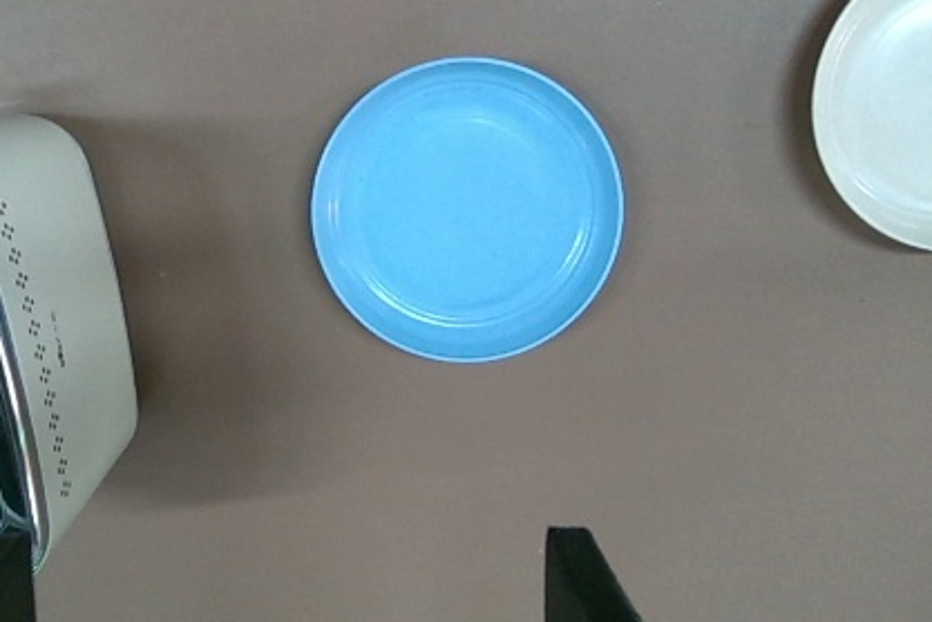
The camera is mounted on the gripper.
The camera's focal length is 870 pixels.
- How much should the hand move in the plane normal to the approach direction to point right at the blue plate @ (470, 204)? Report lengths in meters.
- Go 0.089 meters right and 0.036 meters up.
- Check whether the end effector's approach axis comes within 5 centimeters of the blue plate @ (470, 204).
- no
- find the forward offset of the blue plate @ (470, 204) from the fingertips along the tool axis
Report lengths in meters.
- It's 0.408 meters.
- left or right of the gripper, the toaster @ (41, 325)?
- Should be left.
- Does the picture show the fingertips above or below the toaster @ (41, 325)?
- In the picture, the fingertips are below the toaster @ (41, 325).
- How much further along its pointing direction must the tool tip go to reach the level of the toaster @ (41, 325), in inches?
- 11.8 inches ahead.
